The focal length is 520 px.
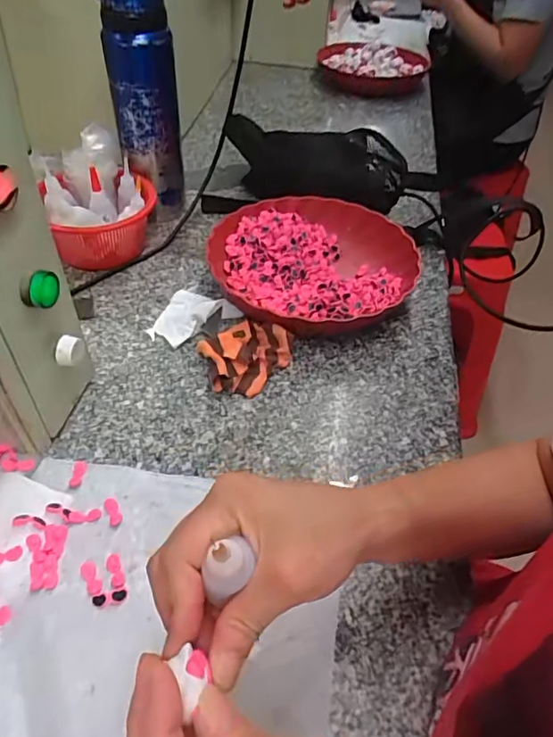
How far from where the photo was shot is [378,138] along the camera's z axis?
755mm

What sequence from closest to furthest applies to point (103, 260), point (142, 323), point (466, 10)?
point (142, 323)
point (103, 260)
point (466, 10)

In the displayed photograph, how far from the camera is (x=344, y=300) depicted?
21.96 inches

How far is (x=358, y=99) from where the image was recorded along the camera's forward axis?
1.10 meters

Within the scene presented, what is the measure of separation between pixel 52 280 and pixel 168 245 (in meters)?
0.32

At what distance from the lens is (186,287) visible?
626 mm

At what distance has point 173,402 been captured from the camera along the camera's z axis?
0.50m

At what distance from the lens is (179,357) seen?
0.54 meters

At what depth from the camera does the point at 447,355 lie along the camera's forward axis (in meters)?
0.56

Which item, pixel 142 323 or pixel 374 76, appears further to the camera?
pixel 374 76

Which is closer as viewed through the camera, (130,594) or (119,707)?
(119,707)

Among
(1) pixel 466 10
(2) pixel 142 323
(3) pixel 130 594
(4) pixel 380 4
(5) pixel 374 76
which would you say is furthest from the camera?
(4) pixel 380 4

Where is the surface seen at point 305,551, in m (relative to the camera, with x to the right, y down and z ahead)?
(0.013, 0.081, 0.228)

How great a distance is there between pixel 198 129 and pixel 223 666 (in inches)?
36.04

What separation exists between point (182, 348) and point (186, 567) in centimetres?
35.0

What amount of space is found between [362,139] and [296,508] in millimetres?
671

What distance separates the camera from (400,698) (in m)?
0.34

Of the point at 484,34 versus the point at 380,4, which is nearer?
the point at 484,34

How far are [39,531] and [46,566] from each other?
30mm

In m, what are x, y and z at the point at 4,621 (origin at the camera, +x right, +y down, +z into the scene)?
(-0.187, 0.173, 0.354)

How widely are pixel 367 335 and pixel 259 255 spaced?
174 mm

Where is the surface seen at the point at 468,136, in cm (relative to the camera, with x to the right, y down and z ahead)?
(49.8, -60.2, 133.9)

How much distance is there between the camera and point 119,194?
665mm
